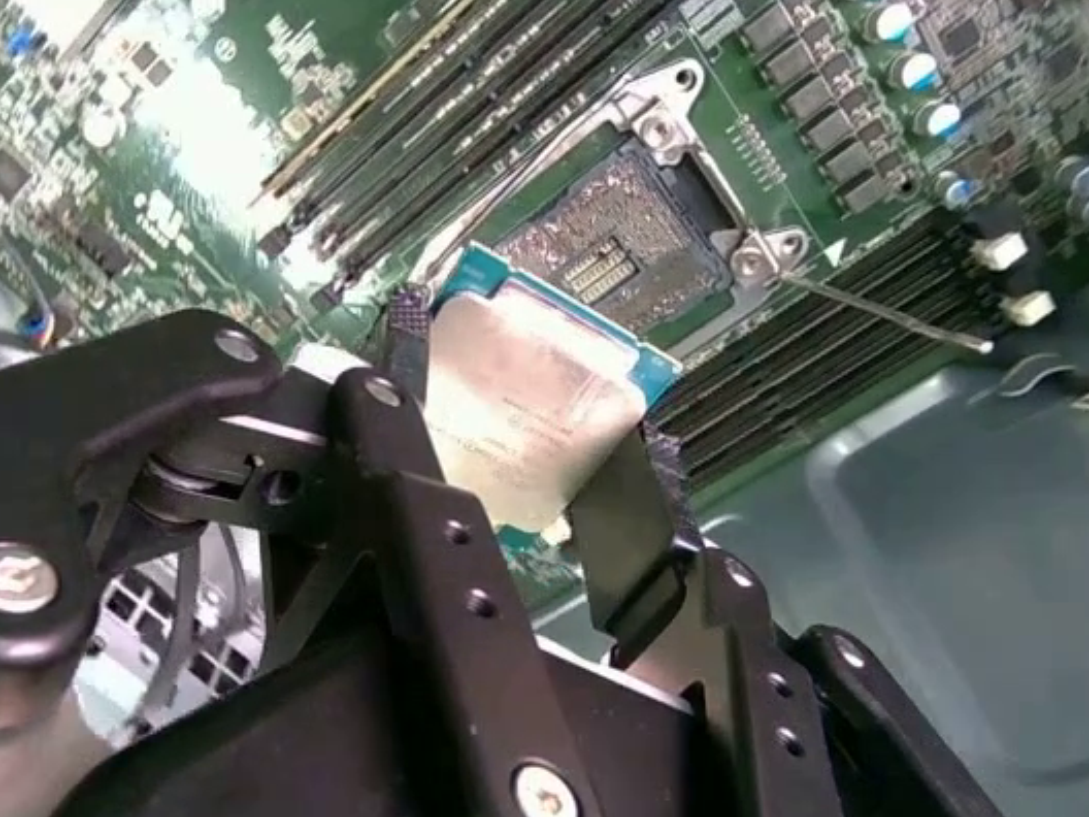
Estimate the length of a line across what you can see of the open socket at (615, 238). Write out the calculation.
Actual size ≈ 5.2 cm
Edge pixels: (563, 192), (694, 308)
Size in pixels = √((694 - 563)² + (308 - 192)²) = 175 px
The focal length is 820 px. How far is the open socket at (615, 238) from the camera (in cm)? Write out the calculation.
Distance = focal length · actual size / size in pixels = 820 · 5.2 / 175 = 24.4 cm
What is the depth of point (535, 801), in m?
0.061
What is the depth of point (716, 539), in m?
0.267
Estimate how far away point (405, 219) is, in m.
0.231
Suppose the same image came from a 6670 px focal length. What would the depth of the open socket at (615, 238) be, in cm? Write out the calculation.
Distance = focal length · actual size / size in pixels = 6670 · 5.2 / 175 = 198.2 cm
